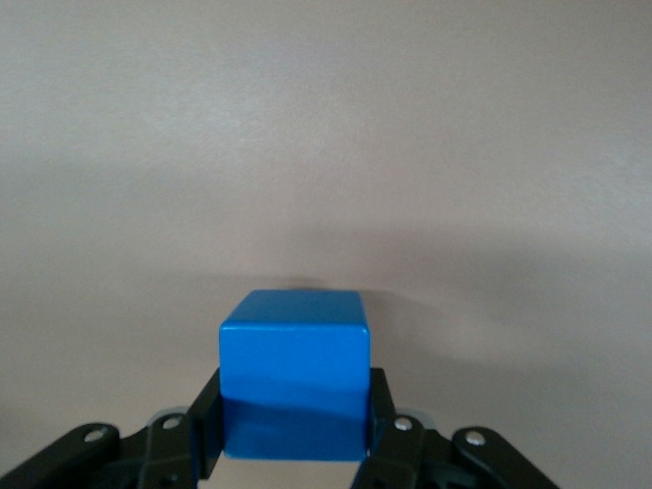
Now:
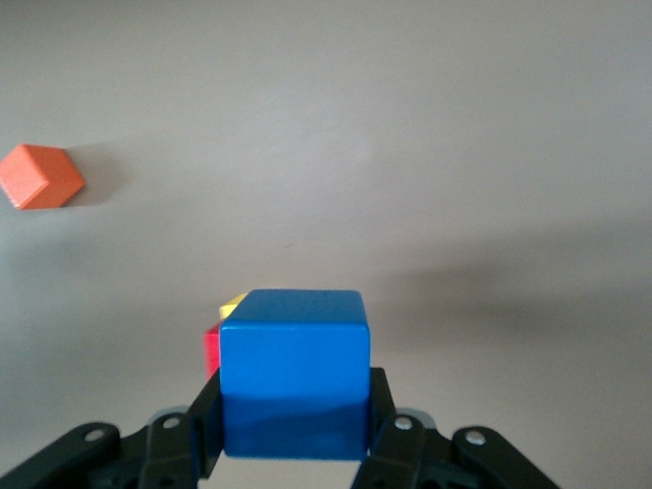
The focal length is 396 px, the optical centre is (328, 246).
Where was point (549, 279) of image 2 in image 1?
hidden
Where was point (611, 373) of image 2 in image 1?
out of view
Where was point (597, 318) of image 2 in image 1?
out of view
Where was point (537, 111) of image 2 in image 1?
[199, 218]
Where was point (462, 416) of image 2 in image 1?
out of view
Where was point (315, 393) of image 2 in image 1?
moved
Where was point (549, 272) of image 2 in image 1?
hidden
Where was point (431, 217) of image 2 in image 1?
[11, 319]
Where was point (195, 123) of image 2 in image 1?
out of view
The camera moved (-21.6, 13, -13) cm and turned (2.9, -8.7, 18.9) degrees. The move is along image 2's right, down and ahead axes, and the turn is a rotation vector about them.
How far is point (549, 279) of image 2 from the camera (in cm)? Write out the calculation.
Same point in image 1: hidden, so can't triangulate
Estimated depth ≈ 35.6 cm
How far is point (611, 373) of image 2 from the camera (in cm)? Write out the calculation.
Same point in image 1: out of view, so can't triangulate
Estimated depth ≈ 35.6 cm
